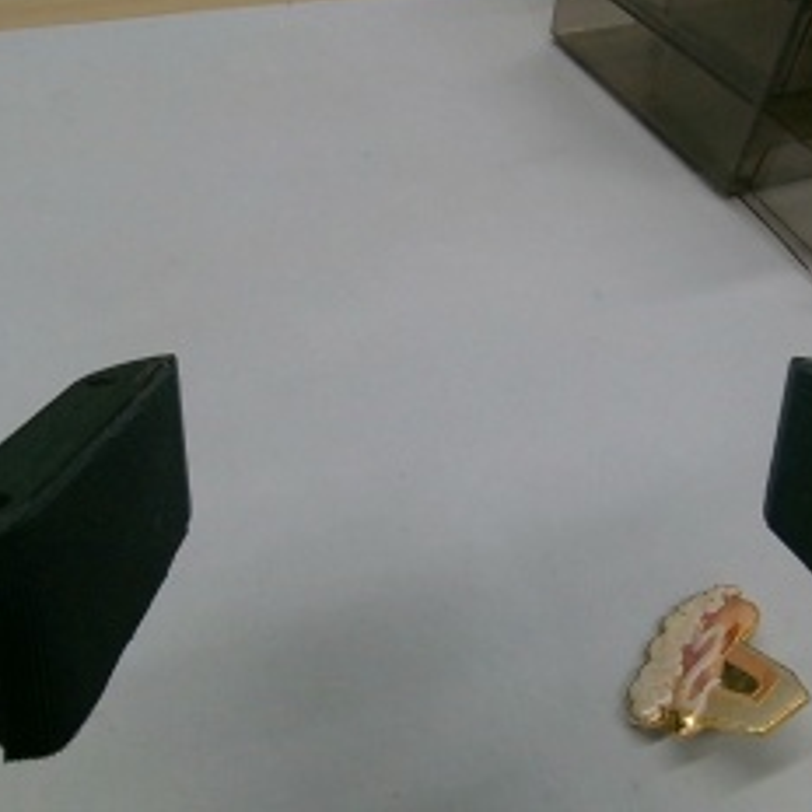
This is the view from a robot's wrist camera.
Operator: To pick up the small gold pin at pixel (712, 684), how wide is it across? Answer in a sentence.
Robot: It measures about 2.9 centimeters.
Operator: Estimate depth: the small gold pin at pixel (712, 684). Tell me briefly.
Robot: 15.1 centimeters from the camera.
